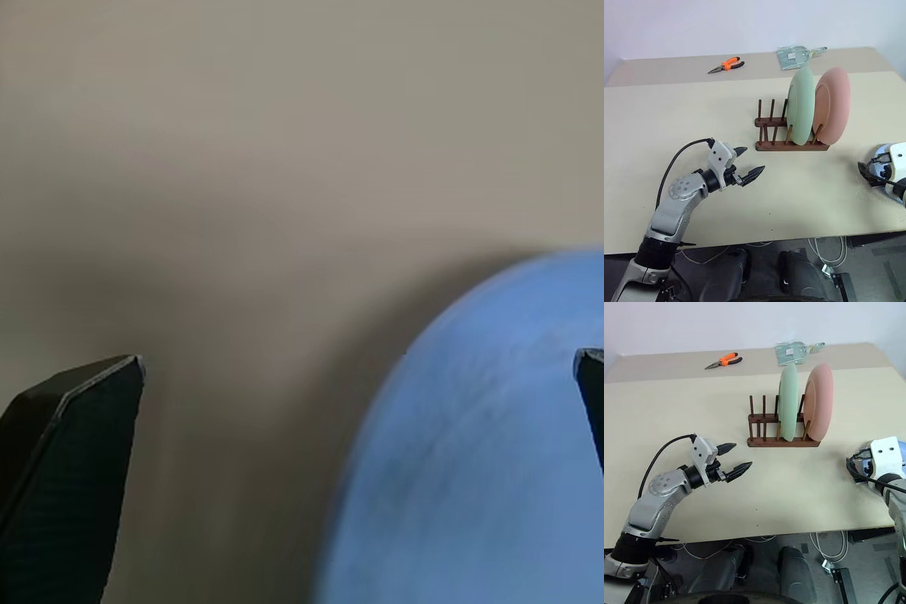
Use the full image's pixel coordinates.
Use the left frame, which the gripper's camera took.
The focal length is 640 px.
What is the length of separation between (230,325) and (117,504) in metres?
0.058

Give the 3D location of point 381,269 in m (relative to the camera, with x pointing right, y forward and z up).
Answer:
(0.019, 0.157, 0.008)

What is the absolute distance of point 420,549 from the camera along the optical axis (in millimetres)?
123

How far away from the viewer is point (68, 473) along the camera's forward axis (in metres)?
0.071

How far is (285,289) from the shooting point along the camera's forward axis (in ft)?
0.484

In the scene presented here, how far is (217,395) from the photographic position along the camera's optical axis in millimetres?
128

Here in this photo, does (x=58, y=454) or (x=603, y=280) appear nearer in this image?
(x=58, y=454)

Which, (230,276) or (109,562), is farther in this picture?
(230,276)

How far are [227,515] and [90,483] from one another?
0.138ft

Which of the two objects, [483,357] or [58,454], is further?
[483,357]

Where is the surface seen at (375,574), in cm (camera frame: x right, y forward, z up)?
(1.4, 11.8, -5.1)

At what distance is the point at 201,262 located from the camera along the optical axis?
0.145 metres

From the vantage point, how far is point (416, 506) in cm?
12.7

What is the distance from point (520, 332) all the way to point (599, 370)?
5.5 centimetres

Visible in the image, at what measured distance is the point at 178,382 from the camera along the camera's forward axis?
128 millimetres

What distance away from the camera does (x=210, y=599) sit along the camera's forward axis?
0.341 feet

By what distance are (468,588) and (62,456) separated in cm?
8.8
